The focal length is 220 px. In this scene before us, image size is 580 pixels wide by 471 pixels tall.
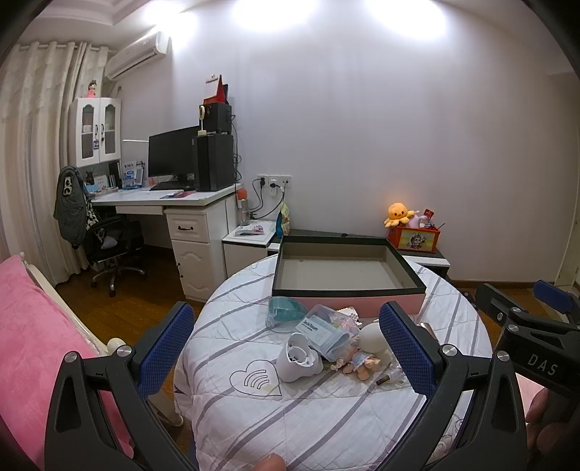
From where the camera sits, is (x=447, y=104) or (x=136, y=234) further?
(x=136, y=234)

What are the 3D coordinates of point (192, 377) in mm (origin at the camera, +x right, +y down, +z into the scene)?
(-132, 199, 254)

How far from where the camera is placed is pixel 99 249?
1269 millimetres

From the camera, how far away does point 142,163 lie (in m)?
1.748

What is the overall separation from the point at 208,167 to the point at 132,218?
1.130m

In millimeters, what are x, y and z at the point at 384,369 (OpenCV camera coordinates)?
(139, 183, 250)

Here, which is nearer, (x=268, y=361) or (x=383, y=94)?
(x=268, y=361)

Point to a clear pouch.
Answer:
(322,332)

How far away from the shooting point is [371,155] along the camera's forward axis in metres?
1.350

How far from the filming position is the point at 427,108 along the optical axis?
3.663 ft

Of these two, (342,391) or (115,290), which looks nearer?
(342,391)

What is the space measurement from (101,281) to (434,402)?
2.290 metres

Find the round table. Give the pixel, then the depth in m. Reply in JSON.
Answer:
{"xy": [326, 427], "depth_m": 0.180}

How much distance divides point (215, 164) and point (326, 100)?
84.6 cm

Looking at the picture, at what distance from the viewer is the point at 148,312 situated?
50.02 inches

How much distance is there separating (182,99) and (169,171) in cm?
64.6

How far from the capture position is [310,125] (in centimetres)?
136.5

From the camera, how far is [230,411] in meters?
0.200

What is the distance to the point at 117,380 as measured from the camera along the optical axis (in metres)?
0.045
